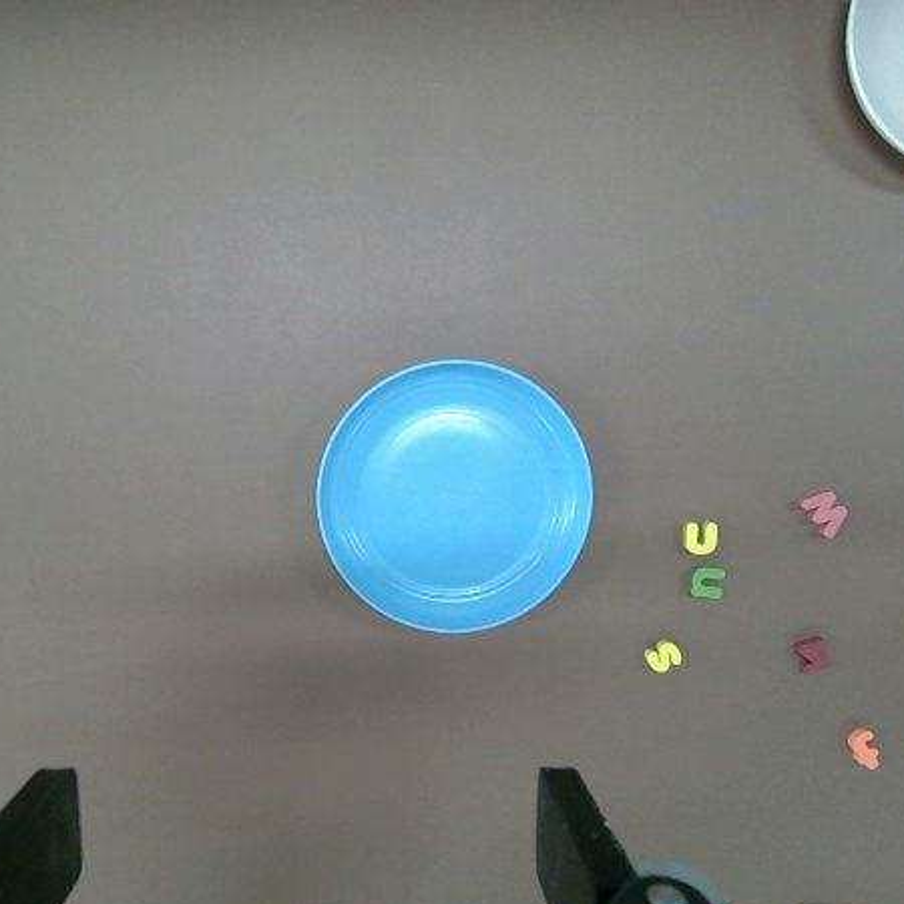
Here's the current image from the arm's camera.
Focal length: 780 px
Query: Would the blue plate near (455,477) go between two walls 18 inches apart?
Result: Yep
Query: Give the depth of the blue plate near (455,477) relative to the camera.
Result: 0.575 meters
